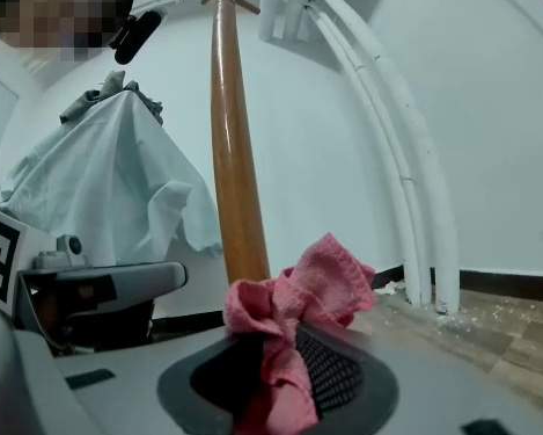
(1) Which of the cloth at 302,290 and the surface at 265,108 is the camera farther from? Answer in a sentence.
Solution: The surface at 265,108 is the farther one.
(2) Which of the surface at 155,247 and the surface at 358,193 is the camera farther from? Answer in a sentence.
Solution: The surface at 358,193 is the farther one.
(3) Which of the surface at 299,274 and the surface at 336,118 is the camera farther from? Answer in a sentence.
Solution: The surface at 336,118 is the farther one.
(4) Which of the surface at 390,182 and the surface at 188,189 is the camera farther from? Answer in a sentence.
Solution: The surface at 390,182 is the farther one.
